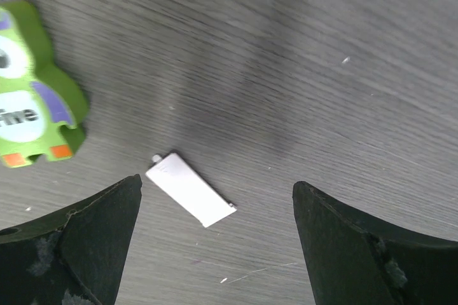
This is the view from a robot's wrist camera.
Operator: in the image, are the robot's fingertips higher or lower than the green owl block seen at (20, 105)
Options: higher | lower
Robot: lower
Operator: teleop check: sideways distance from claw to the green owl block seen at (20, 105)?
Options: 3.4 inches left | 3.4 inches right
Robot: 3.4 inches left
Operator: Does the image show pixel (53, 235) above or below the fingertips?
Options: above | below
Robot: below
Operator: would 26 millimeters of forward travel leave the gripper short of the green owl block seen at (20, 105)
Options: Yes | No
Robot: No
